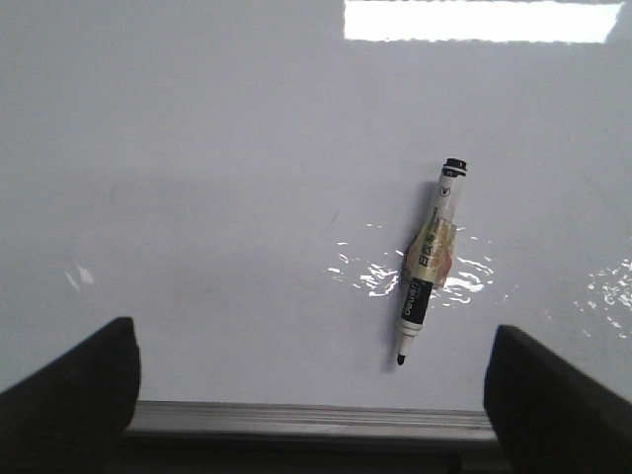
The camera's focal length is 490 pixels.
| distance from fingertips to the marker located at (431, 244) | 205 mm |
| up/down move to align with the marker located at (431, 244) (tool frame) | down: 52 mm |
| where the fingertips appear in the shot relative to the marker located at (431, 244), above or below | below |
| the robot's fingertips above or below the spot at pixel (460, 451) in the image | above |
